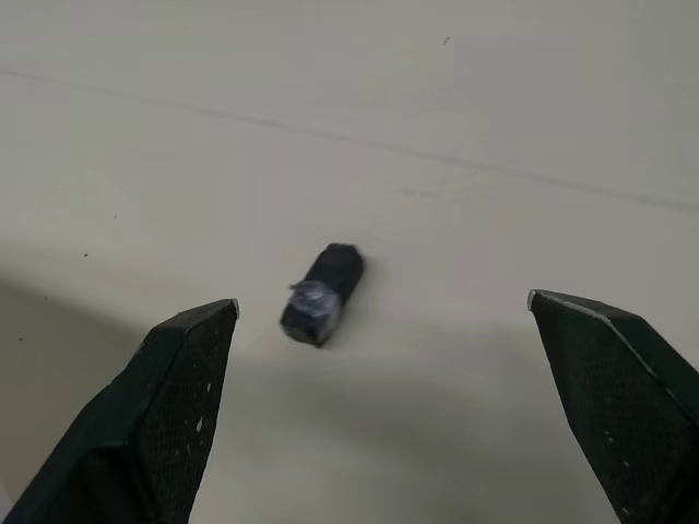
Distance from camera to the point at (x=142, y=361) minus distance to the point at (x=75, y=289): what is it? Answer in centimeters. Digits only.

-10.5

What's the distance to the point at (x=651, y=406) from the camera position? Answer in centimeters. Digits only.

6.3

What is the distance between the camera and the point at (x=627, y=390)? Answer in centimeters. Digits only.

6.8

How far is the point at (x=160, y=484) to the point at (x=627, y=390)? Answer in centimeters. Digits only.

7.3

